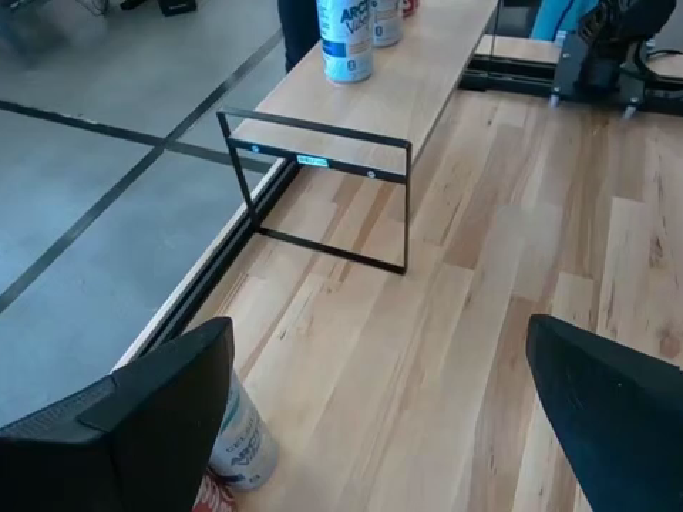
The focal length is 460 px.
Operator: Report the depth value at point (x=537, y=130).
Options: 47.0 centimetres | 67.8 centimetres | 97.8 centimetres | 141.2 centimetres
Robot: 67.8 centimetres
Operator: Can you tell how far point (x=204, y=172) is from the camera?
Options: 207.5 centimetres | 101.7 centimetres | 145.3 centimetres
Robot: 207.5 centimetres
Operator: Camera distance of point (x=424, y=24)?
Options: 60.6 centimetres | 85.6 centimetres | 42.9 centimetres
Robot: 60.6 centimetres
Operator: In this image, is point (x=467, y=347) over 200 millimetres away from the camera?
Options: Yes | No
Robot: Yes
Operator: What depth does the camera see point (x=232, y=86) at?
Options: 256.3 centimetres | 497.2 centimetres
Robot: 256.3 centimetres
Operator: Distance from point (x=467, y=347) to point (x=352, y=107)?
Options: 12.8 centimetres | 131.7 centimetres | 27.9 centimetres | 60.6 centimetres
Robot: 27.9 centimetres
